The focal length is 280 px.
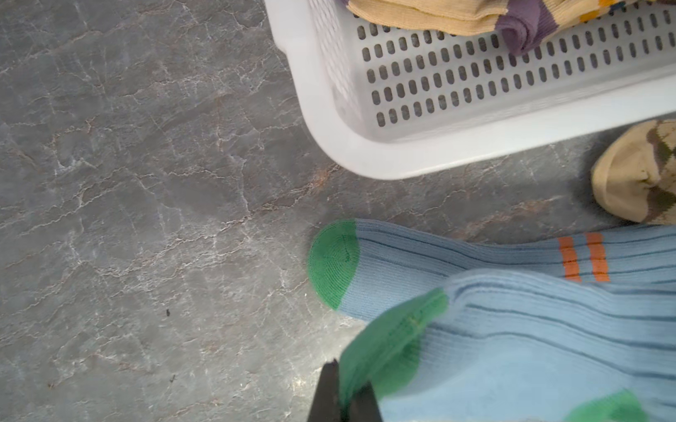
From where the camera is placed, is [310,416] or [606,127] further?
[606,127]

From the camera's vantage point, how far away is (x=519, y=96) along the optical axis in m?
0.219

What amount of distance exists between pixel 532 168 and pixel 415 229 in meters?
0.100

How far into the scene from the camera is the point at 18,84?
0.764 feet

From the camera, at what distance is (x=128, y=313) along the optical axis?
0.225 m

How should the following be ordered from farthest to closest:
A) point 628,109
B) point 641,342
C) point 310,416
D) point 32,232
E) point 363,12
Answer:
point 32,232 → point 363,12 → point 641,342 → point 628,109 → point 310,416

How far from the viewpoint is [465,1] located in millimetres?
201

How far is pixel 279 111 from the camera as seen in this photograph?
225 millimetres

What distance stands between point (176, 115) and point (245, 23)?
88mm

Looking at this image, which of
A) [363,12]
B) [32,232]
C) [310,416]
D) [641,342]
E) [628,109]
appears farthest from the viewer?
[32,232]

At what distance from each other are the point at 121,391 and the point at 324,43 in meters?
0.289

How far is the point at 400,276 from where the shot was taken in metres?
0.203

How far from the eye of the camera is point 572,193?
21.6 cm

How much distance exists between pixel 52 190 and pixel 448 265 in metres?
0.323

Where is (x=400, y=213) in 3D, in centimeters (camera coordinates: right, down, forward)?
(4.9, 0.2, 22.0)

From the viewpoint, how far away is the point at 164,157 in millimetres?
227

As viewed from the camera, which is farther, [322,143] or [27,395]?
[27,395]

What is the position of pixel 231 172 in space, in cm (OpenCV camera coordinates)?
(-8.5, -2.9, 22.5)

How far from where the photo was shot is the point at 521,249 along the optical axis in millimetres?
211

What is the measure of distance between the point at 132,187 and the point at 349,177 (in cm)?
17.7

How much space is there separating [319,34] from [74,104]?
0.233m

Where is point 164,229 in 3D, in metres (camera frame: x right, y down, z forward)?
(-0.142, 0.014, 0.226)

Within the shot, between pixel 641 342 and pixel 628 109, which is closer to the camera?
pixel 628 109
